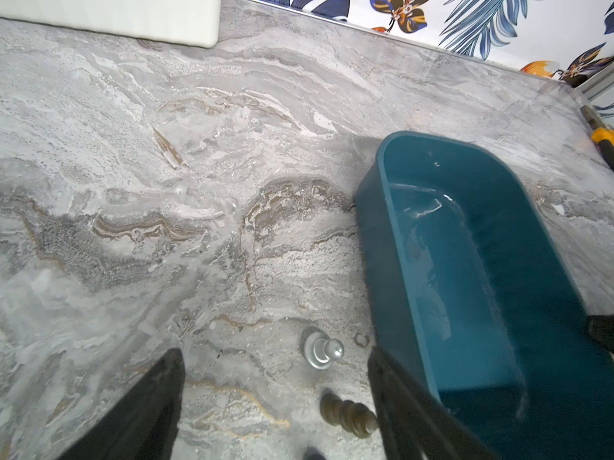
please estimate depth for point <476, 70>
In centimeters, please.
50.4cm

Ranking point <38, 393> and point <492, 169> by distance from the camera, which comes out farther?
point <492, 169>

Now find how far point <578, 96> is from point <492, 169>. In centimeters, please.
53.5cm

Checking: how far is point <560, 235> from my camera right now in centimeters?
37.7cm

Is point <261, 297> nearer the camera than point <578, 96>, or is it the reverse?
point <261, 297>

